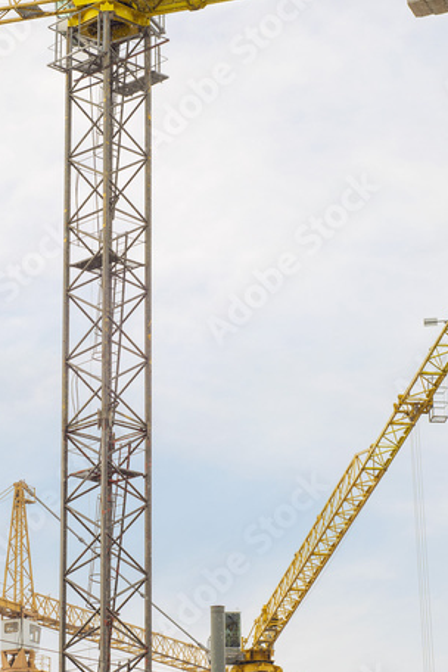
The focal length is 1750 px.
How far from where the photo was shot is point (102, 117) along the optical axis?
48.2m

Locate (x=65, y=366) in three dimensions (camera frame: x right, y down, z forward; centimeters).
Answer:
(-420, 80, 4629)

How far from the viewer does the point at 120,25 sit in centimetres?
4982

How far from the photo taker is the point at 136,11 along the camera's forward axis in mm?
49624

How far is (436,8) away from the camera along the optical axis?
45.8m

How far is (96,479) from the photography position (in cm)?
4507

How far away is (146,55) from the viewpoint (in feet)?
162

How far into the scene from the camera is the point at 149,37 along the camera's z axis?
49.8 m

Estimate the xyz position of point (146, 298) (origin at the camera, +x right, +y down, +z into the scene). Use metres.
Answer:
(-2.08, -1.02, 47.14)

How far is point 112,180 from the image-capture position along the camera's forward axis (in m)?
47.9

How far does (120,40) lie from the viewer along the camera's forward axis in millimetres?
49765
